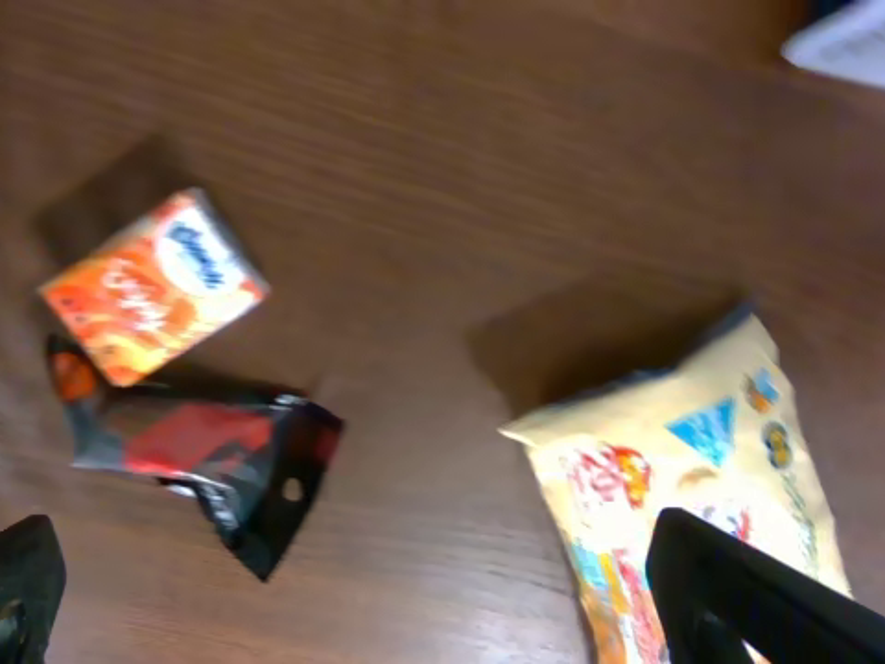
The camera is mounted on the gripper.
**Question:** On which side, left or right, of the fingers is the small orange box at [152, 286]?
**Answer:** left

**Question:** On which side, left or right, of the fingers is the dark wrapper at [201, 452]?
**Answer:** left

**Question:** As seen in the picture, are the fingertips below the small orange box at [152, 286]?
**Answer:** yes

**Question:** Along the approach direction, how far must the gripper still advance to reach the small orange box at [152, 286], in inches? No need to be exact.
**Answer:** 6 in

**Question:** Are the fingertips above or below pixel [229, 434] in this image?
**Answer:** below

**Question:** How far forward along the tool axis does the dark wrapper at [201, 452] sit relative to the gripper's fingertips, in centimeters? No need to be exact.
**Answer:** 14 cm

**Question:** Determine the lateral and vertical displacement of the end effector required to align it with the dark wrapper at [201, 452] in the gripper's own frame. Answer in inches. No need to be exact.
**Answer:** left by 3 in; down by 3 in

